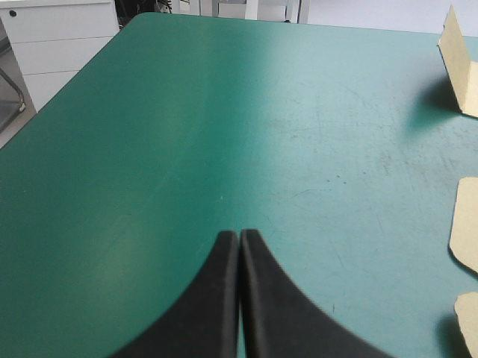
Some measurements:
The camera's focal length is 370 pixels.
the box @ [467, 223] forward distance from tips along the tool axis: 18.7 centimeters.
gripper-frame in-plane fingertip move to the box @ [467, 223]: 20.6 centimeters to the right, then 9.8 centimeters down.
